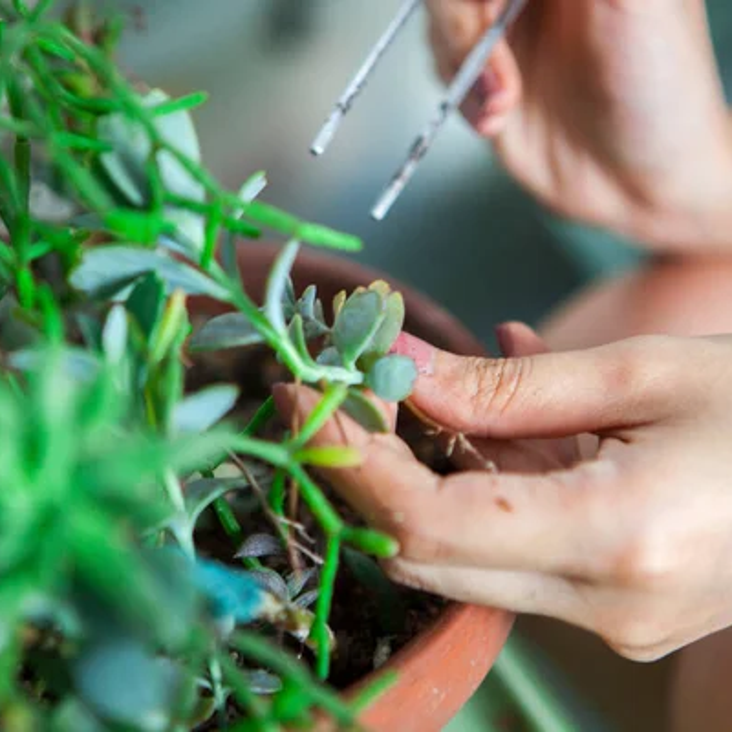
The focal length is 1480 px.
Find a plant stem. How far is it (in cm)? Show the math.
Position in the image: (324, 606)
Edges: (319, 678), (332, 537)
Size in the image = sqrt((332 - 319)^2 + (678 - 537)^2) = 142 px
Physical size ≈ 3.3 cm
Distance = focal length * physical size / size in the image = 1480 * 3.3 / 142 = 34.4 cm
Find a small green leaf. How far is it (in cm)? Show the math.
Position in the image: (134, 266)
Edges: (75, 268), (226, 291)
Size in the image = sqrt((226 - 75)^2 + (291 - 268)^2) = 153 px
Physical size ≈ 3.3 cm
Distance = focal length * physical size / size in the image = 1480 * 3.3 / 153 = 31.9 cm
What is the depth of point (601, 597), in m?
0.357
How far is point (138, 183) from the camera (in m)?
0.328
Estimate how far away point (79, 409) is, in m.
0.267
